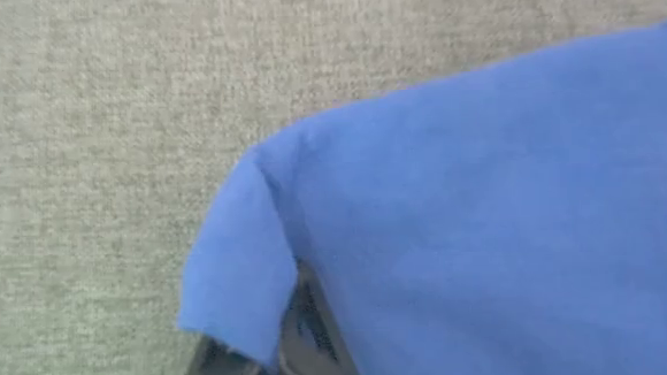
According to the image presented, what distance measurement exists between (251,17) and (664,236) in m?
0.093

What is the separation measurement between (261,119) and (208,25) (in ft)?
0.083

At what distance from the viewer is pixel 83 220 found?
111 mm

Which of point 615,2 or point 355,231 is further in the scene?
point 615,2

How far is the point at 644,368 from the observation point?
0.344 ft

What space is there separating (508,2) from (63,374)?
4.69 inches

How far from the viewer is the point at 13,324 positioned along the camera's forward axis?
106 millimetres

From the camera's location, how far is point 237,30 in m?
0.123

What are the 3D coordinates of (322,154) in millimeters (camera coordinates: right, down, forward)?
(-2, -6, 105)

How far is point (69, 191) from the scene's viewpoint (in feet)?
0.369

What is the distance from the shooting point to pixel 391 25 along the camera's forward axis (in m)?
0.125

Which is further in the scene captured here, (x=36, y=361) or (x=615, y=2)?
(x=615, y=2)

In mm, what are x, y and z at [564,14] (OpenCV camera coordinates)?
(49, -37, 127)

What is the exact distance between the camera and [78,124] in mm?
116

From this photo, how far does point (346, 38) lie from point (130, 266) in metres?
0.065

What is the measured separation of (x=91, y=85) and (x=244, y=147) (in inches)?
1.43

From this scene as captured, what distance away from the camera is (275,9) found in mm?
125

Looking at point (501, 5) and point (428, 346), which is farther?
point (501, 5)

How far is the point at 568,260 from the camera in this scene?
109mm

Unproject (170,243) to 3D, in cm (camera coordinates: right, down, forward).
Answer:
(-3.2, 1.1, 11.0)

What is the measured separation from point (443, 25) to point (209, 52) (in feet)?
0.166
